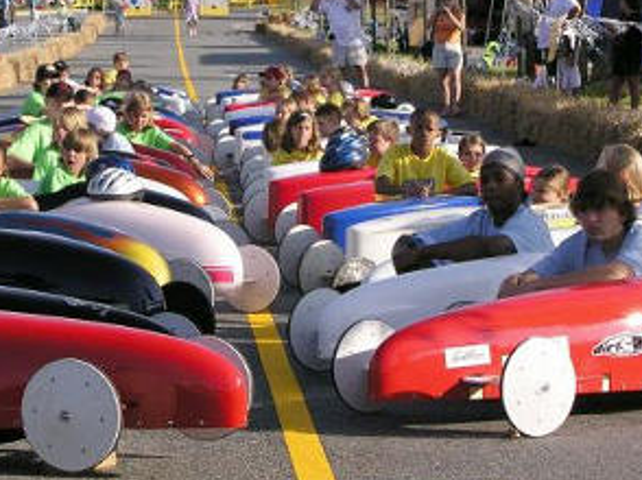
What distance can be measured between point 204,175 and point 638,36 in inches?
419

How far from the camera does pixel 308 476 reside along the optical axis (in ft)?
24.1

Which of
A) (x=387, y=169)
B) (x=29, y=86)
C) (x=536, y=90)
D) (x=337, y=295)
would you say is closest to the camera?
(x=337, y=295)

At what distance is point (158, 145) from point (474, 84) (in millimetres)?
13052

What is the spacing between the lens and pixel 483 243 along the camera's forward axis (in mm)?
9918

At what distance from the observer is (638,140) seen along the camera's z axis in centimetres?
2004

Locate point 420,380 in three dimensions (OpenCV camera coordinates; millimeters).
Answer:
(377, 534, 7990)

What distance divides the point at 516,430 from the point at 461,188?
5.27 m

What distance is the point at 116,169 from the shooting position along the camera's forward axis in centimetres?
1253

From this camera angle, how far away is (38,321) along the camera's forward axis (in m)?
7.44

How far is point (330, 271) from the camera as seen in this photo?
1219cm

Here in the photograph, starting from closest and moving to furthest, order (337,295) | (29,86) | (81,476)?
(81,476) < (337,295) < (29,86)

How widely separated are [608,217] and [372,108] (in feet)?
40.9

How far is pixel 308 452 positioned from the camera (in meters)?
7.81

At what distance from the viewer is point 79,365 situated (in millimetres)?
7071

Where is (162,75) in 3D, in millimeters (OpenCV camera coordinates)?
(-3303, -3439, 43458)

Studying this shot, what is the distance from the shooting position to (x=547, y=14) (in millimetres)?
30209

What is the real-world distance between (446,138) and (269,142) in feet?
5.20

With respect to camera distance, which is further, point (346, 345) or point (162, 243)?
point (162, 243)

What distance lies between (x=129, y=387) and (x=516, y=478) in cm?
137

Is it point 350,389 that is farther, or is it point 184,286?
point 184,286

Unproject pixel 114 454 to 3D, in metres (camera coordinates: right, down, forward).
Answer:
(-0.75, 0.78, 7.57)

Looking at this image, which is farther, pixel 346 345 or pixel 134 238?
pixel 134 238
